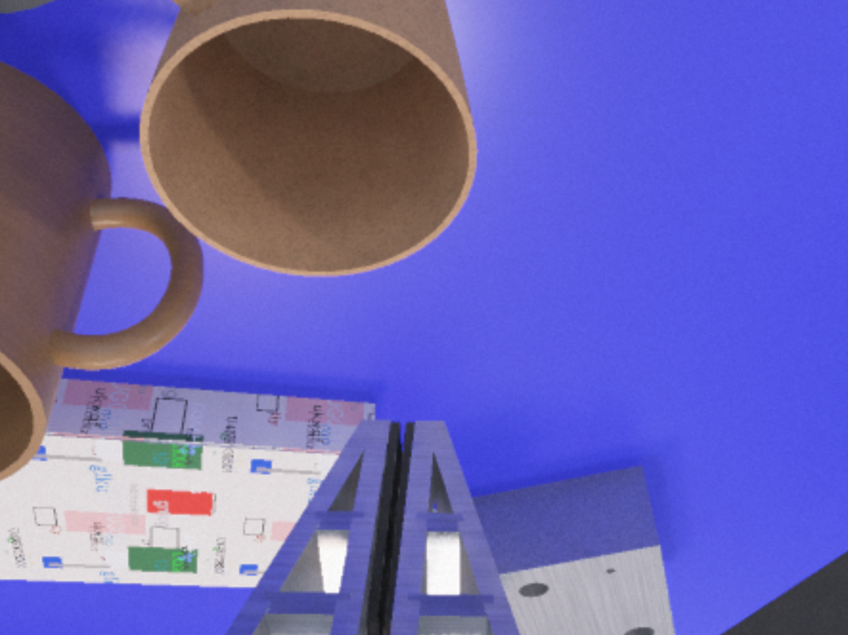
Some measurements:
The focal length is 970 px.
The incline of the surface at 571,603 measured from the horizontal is 0 deg.
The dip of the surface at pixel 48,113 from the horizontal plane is 90 deg.
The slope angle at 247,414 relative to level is 90 deg.
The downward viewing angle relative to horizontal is 43 deg.
